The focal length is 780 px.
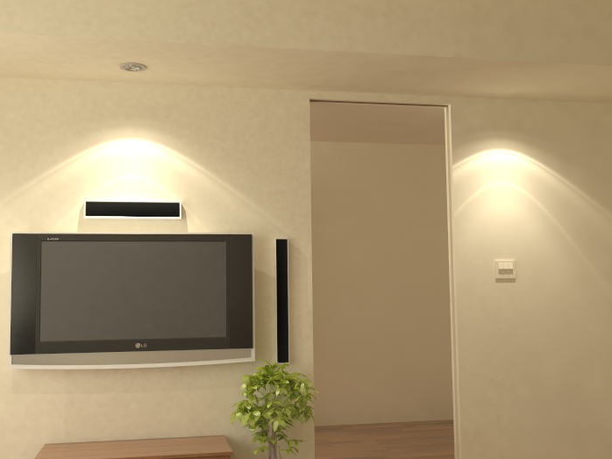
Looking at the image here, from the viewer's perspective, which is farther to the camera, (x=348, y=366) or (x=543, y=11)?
(x=348, y=366)

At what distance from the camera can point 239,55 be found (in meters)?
4.21

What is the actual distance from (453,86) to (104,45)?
2135 mm

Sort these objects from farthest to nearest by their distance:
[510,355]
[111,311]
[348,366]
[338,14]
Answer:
1. [348,366]
2. [510,355]
3. [111,311]
4. [338,14]

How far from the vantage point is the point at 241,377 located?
467cm

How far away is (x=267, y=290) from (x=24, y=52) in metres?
1.91

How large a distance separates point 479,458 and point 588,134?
7.49 feet

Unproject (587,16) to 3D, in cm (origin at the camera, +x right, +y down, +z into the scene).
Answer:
(162, -123, 447)

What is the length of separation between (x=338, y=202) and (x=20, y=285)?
14.4ft

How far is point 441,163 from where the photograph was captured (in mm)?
8521

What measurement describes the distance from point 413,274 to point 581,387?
3355 mm

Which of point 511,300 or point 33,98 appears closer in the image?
point 33,98

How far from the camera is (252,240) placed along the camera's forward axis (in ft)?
15.3

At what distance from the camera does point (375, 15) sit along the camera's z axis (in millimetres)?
4210

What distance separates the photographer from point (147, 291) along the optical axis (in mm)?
4492

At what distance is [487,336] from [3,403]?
295cm

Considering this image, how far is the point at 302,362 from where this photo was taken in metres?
4.75

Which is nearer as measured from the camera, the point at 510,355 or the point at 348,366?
the point at 510,355

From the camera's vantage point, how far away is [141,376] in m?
4.55

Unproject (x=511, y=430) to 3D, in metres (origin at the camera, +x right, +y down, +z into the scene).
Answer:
(1.32, 1.29, 4.97)

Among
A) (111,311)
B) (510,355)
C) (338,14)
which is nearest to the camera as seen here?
(338,14)

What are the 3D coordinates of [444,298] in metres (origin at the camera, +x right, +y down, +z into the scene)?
(1.50, 0.75, 8.38)

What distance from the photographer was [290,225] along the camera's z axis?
4811 millimetres
